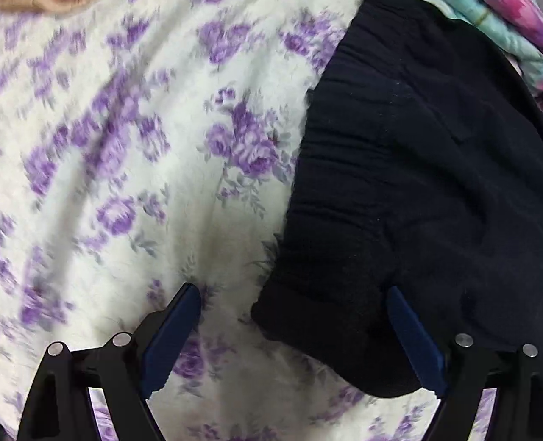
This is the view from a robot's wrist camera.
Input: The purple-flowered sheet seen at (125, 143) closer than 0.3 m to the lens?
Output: Yes
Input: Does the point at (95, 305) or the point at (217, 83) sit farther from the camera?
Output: The point at (217, 83).
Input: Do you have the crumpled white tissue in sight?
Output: No
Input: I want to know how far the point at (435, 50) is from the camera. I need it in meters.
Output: It's roughly 0.15 m from the lens.
